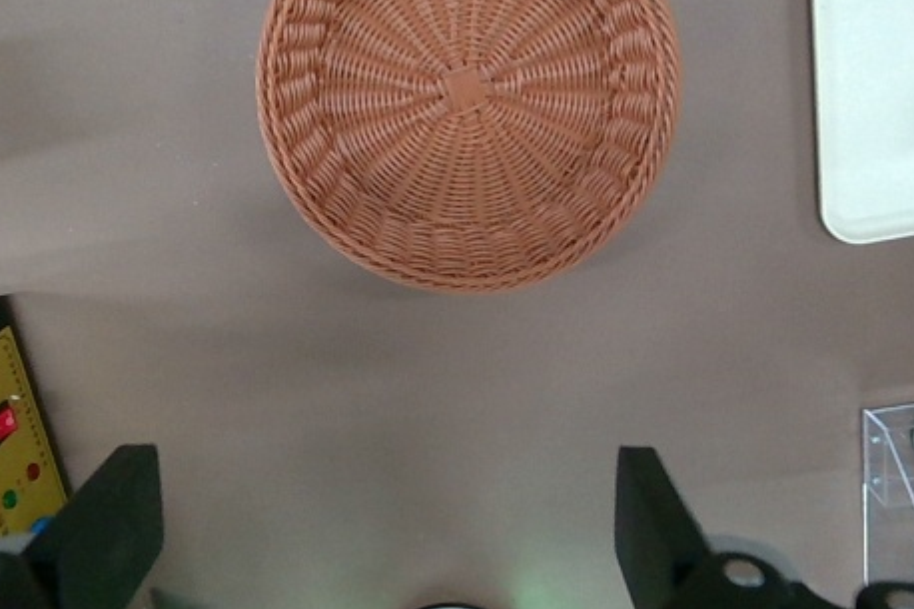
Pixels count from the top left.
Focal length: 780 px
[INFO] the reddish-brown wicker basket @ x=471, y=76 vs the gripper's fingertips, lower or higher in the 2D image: higher
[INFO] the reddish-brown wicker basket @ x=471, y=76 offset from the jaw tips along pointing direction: 43 cm
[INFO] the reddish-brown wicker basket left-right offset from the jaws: right by 3 cm
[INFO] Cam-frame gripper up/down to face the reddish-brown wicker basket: up
